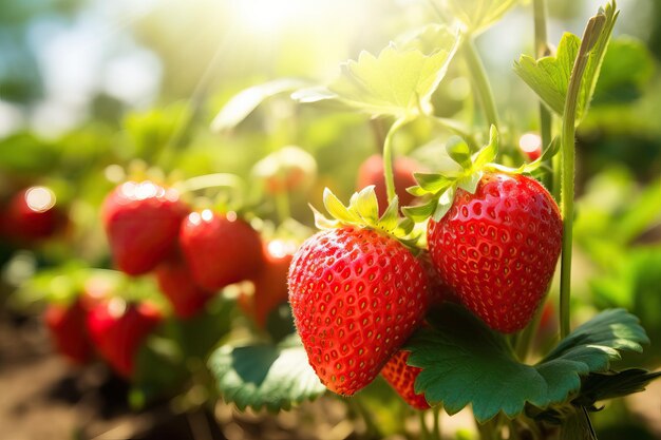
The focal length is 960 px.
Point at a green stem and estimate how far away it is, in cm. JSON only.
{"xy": [569, 168], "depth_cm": 23.4}
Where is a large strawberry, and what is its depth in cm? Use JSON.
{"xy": [356, 292], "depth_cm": 24.3}
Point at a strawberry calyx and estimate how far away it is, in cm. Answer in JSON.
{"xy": [463, 176], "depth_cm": 24.6}
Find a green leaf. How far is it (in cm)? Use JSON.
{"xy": [496, 368], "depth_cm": 23.8}
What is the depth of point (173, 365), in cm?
43.6
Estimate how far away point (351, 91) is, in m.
0.255
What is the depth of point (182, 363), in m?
0.438
